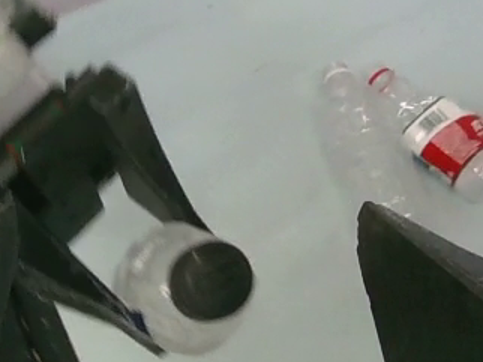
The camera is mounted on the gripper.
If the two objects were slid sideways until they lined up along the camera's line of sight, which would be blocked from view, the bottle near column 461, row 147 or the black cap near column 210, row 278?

the bottle

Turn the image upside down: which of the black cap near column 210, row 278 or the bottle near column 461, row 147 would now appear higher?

the black cap

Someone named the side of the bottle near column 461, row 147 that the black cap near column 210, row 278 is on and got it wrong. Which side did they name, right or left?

right

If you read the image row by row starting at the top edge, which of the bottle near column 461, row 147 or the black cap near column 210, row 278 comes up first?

the bottle

